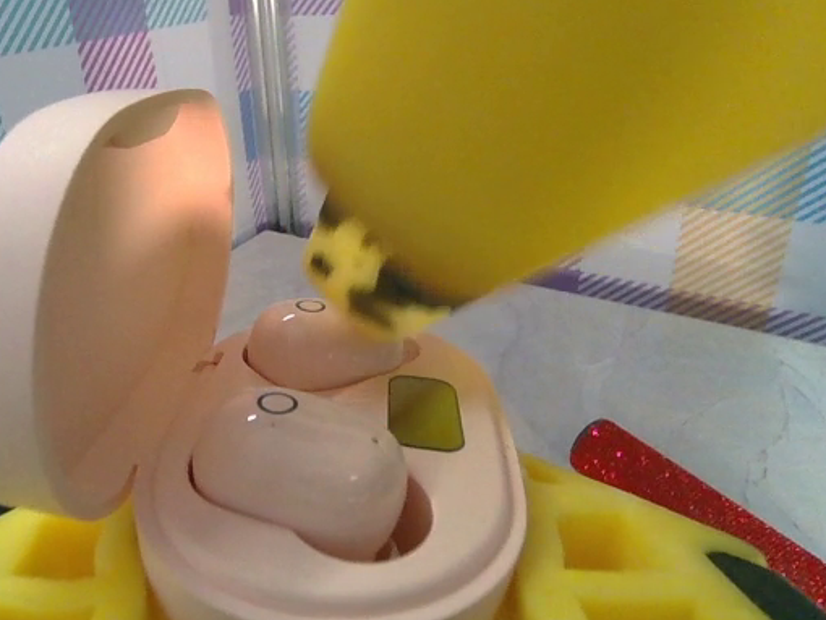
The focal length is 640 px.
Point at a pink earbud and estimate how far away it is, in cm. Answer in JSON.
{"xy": [293, 460], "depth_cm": 5.7}
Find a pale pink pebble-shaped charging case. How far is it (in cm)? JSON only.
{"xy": [52, 436], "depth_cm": 4.8}
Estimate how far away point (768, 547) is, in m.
0.308
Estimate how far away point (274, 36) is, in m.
0.756
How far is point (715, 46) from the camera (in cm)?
2.8
